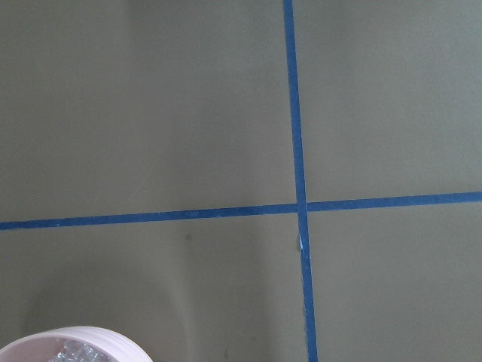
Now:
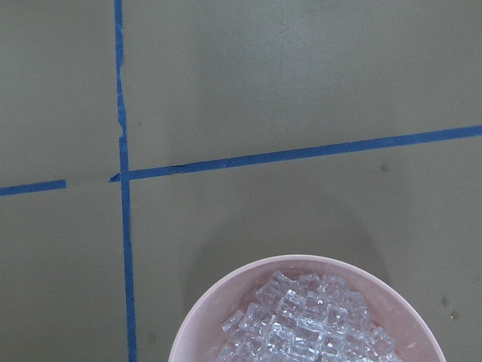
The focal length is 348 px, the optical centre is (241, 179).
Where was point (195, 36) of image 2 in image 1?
[38, 101]
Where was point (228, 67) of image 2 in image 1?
[65, 134]
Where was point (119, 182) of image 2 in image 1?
out of view
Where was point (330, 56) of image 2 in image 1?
[152, 130]
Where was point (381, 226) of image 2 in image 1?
[182, 288]
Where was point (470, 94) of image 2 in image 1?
[265, 176]
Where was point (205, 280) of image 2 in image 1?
[38, 323]
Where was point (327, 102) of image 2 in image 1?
[146, 174]
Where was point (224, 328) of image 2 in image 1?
out of view
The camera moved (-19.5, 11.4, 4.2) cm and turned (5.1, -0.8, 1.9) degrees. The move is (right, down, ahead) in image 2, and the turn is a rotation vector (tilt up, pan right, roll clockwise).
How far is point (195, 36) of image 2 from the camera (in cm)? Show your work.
Match in image 1: (38, 101)
Lens distortion: small
Corrected for the turn = (38, 101) rotated by (-5.1, 0.8, -1.9) degrees = (45, 140)
Shift in x = 45 − 195 = -150 px
Pixels from centre = 45 − 241 = -196 px
Depth = (focal length × move right − pixels from centre × move ahead) / shift = (348 × (-19.5) − (-196) × 4.2) / (-150) = (-6786 − (-823.2)) / (-150) = -5962.8 / (-150) = 39.8 cm
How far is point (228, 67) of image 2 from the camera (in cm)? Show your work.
Match in image 1: (65, 134)
Lens distortion: small
Corrected for the turn = (65, 134) rotated by (-5.1, 0.8, -1.9) degrees = (71, 171)
Shift in x = 71 − 228 = -157 px
Pixels from centre = 71 − 241 = -170 px
Depth = (focal length × move right − pixels from centre × move ahead) / shift = (348 × (-19.5) − (-170) × 4.2) / (-157) = (-6786 − (-714)) / (-157) = -6072 / (-157) = 38.7 cm
